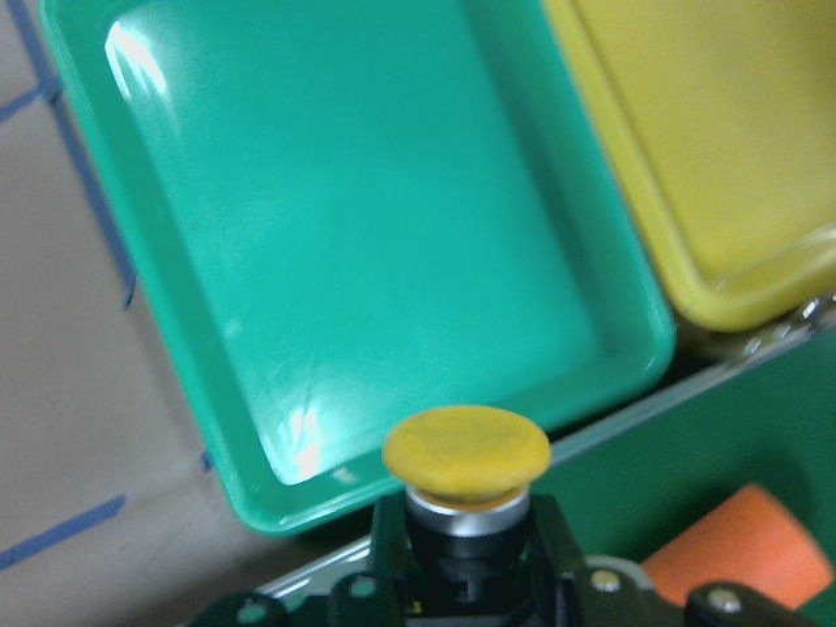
The vertical direction in the picture that takes the yellow button to the green tray at (370, 214) is up.
toward the green tray at (370, 214), the camera-relative depth direction for the yellow button: farther
